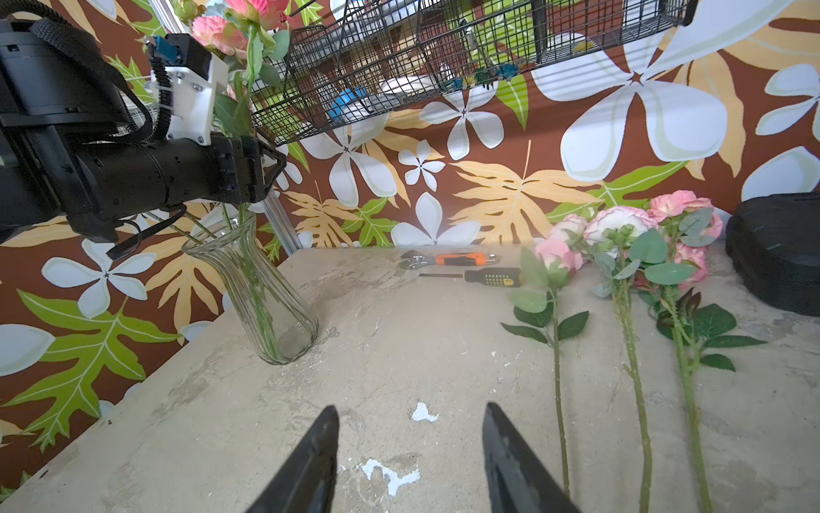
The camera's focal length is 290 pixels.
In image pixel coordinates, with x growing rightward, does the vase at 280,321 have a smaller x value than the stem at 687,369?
yes
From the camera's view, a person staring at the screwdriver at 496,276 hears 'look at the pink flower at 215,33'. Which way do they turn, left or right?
left
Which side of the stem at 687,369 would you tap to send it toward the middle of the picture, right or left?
right
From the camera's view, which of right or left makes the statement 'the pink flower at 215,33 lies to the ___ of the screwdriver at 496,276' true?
left
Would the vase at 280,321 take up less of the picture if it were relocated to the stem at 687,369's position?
no
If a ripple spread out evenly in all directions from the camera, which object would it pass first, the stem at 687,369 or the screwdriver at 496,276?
the stem
